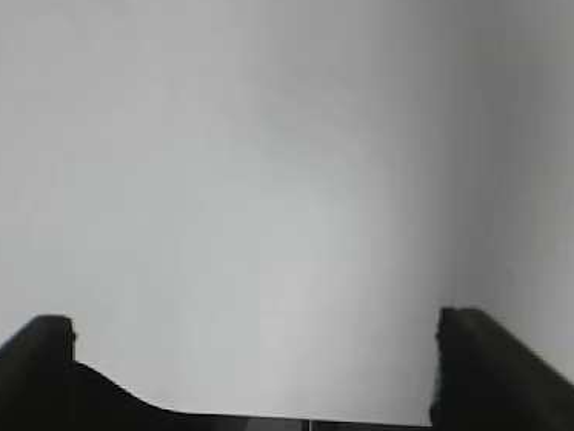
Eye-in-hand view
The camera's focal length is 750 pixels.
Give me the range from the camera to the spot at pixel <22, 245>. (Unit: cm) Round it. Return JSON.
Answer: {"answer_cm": 33}
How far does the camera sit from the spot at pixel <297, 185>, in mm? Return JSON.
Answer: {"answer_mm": 311}
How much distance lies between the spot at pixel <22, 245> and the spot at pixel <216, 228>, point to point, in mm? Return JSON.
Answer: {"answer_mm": 88}
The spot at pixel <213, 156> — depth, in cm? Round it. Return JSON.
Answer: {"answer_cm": 31}
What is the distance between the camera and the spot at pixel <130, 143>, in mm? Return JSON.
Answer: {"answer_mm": 316}
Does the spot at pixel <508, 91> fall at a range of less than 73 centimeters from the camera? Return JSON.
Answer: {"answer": true}
